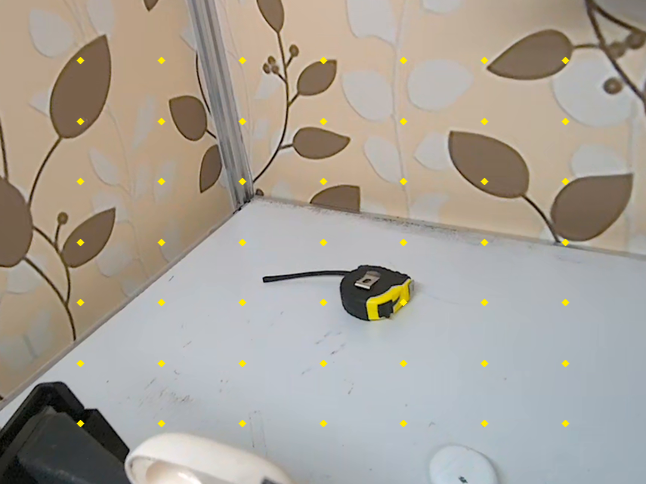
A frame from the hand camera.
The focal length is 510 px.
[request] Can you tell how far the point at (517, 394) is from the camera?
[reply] 20.7 inches
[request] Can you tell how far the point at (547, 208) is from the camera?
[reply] 28.7 inches
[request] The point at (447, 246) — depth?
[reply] 29.5 inches
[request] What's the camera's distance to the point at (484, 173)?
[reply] 29.4 inches
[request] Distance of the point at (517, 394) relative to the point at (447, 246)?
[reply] 10.1 inches
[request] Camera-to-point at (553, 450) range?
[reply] 18.7 inches
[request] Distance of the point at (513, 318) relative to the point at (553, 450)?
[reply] 6.3 inches
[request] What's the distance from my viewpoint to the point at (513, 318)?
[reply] 24.1 inches
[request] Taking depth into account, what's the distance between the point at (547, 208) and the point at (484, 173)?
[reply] 3.3 inches
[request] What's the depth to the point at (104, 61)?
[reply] 27.0 inches
